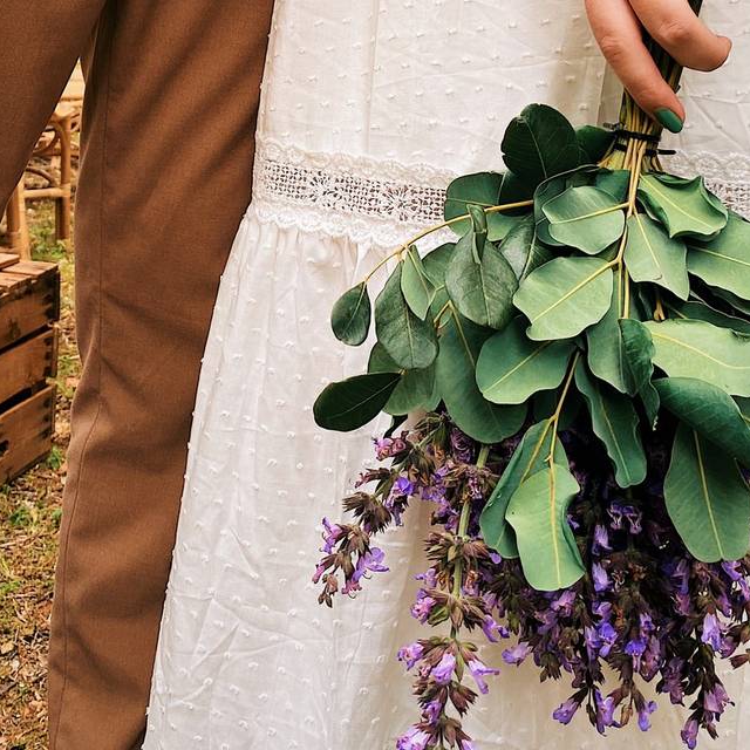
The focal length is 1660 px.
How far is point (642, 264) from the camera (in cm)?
109.1
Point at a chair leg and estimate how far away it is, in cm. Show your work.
Location: (19, 222)
Edge pixels: (19, 181), (20, 257)
Size in the image = √((20 − 19)² + (257 − 181)²) = 76 px
Actual size ≈ 14.2 cm
Distance = focal length × actual size / size in the image = 1660 × 14.2 / 76 = 310.2 cm
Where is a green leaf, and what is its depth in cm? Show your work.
Location: (546, 527)
Edge pixels: (543, 468), (550, 590)
Size in the image = √((550 − 543)² + (590 − 468)²) = 122 px
Actual size ≈ 7.8 cm
Distance = focal length × actual size / size in the image = 1660 × 7.8 / 122 = 106.1 cm
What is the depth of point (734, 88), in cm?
116.7
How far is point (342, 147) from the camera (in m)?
1.204
